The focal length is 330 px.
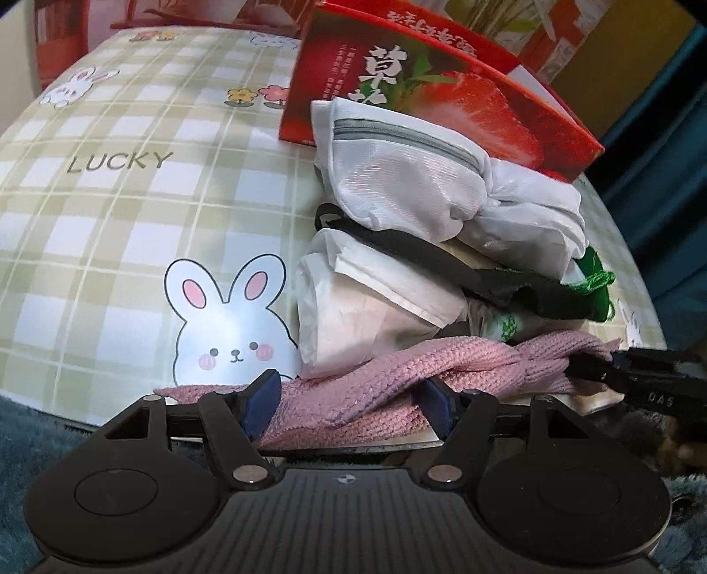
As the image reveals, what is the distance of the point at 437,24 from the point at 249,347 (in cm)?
42.9

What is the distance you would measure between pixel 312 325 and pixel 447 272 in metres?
0.068

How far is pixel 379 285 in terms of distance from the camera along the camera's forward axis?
14.3 cm

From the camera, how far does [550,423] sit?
0.247 ft

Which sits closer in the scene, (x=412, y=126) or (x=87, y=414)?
(x=87, y=414)

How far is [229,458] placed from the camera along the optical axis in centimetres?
6.1

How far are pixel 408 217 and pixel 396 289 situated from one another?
0.048 m

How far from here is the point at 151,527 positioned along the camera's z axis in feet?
0.124

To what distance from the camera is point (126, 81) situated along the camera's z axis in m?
0.225

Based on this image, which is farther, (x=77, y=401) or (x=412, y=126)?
(x=412, y=126)

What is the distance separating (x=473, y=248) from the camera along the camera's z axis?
24.0 centimetres

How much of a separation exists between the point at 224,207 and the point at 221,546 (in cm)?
18.5

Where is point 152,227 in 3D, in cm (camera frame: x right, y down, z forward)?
(-11.2, -3.7, 16.5)

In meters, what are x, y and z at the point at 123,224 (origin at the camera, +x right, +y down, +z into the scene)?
(-0.131, -0.040, 0.160)

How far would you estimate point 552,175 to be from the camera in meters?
0.259

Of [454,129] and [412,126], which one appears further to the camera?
[454,129]

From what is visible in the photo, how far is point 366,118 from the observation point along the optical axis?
157 mm
